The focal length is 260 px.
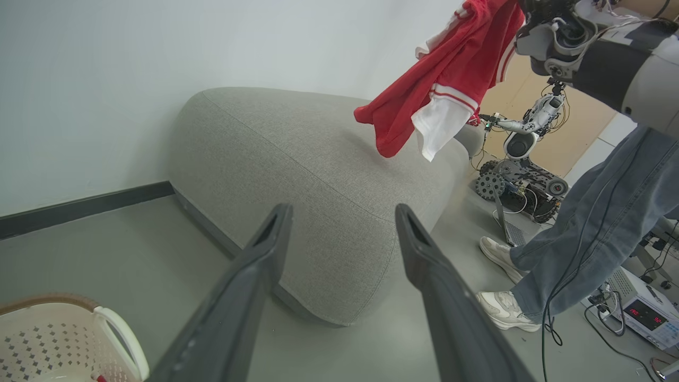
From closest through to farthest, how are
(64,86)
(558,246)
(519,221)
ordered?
(64,86), (558,246), (519,221)

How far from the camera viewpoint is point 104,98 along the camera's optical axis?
0.43m

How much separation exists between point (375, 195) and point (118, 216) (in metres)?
0.57

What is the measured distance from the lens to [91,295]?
413mm

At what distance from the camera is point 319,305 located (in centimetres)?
43.7

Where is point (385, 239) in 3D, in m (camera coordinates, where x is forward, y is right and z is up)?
(0.385, 0.067, -0.055)

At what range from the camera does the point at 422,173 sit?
1.798 ft

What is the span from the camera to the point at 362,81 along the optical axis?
108.2 cm

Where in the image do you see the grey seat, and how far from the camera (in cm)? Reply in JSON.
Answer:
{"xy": [318, 174], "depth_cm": 41.1}

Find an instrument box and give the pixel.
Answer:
(644, 315)

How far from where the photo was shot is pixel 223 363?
5.5cm

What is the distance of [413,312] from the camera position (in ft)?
2.19

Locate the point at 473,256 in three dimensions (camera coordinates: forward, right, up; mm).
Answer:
(979, 510, -210)

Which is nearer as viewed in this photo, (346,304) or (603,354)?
(346,304)

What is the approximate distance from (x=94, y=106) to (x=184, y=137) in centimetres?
15.1

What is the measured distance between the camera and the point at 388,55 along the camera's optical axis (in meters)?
1.12

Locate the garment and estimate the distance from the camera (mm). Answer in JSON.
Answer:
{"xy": [451, 79], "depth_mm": 367}

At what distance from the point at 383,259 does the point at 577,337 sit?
3.047 feet

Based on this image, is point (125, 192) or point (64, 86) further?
point (125, 192)

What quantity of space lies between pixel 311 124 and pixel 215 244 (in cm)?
36.0
